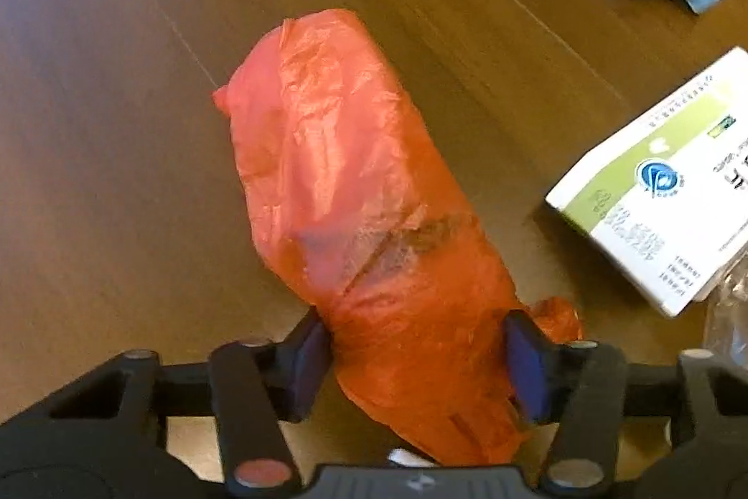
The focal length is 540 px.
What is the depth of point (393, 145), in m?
0.124
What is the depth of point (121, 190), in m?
0.201
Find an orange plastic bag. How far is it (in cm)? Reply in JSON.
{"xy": [360, 215], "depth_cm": 12.4}
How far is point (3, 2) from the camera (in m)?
0.224
